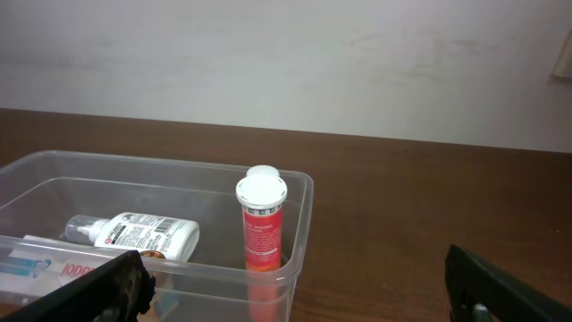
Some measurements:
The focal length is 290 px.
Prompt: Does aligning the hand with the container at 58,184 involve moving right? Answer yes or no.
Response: no

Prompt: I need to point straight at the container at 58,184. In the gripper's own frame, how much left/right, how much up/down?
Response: left 27.3 cm and down 10.0 cm

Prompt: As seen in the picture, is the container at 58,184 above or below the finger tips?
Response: above

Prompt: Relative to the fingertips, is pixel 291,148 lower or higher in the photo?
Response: higher

